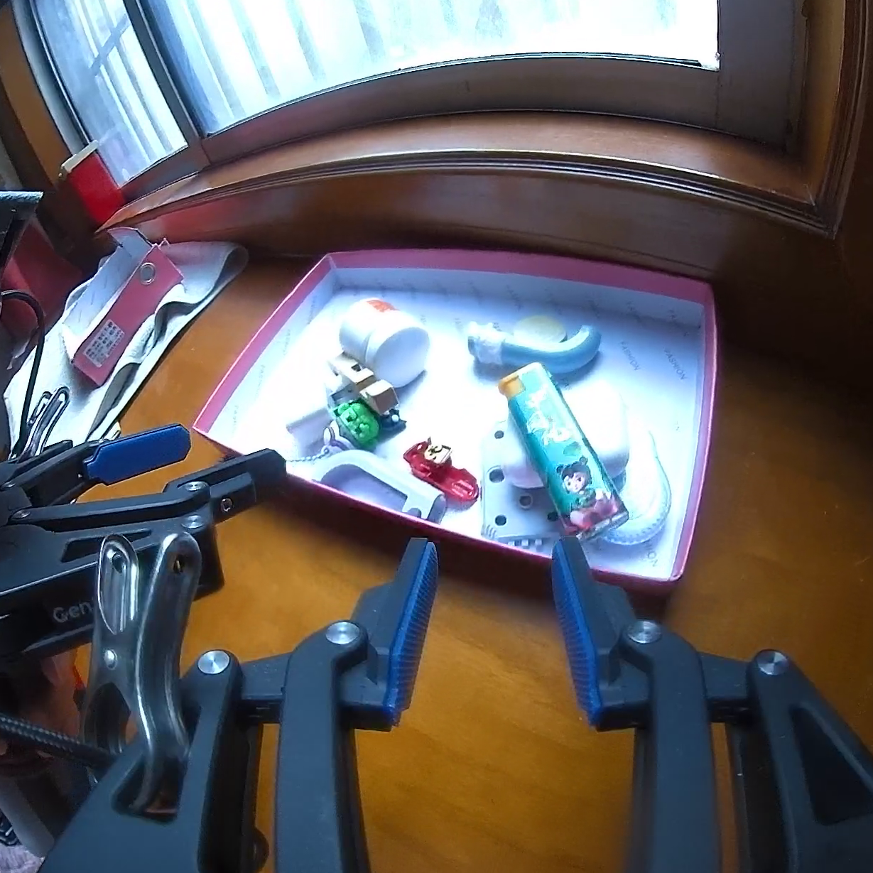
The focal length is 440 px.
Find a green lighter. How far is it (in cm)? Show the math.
Location: (560, 458)
Endpoints: (534, 463), (586, 438)
Span in the image = √((586 - 534)² + (463 - 438)²) = 58 px
True span ≈ 2.2 cm
Distance = focal length · true span / span in the image = 440 · 2.2 / 58 = 16.7 cm
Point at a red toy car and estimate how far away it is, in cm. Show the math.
Location: (440, 467)
Endpoints: (411, 446), (478, 495)
Span in the image = √((478 - 411)² + (495 - 446)²) = 83 px
True span ≈ 4.1 cm
Distance = focal length · true span / span in the image = 440 · 4.1 / 83 = 21.7 cm
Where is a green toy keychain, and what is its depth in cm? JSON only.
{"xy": [354, 418], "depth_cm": 21.9}
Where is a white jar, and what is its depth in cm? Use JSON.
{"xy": [383, 338], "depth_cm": 21.9}
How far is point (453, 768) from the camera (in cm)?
14.2
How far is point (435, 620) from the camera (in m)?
0.180
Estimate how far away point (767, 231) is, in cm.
17.2
